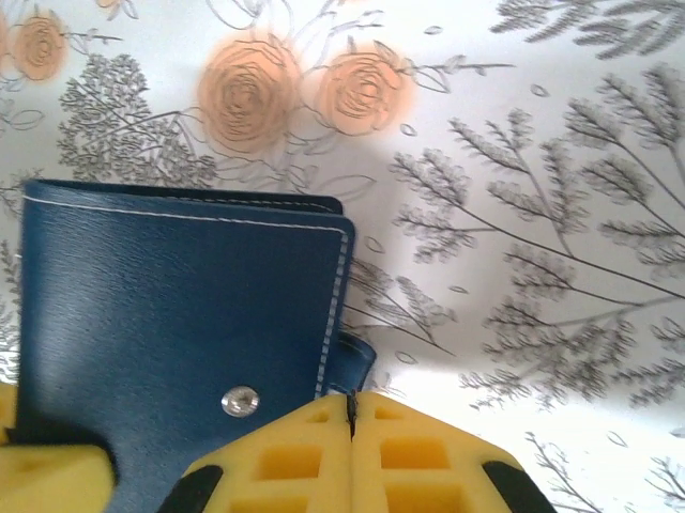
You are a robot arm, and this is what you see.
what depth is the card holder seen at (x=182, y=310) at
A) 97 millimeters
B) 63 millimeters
A
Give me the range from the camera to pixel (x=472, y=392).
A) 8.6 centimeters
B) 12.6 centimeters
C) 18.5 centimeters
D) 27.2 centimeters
B
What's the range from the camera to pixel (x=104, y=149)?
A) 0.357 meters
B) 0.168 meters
B
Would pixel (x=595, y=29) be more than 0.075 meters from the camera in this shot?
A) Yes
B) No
A
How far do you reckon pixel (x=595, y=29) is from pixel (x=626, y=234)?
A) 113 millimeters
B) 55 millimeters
B
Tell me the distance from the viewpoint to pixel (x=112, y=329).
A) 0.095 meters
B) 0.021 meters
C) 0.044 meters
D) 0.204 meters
A
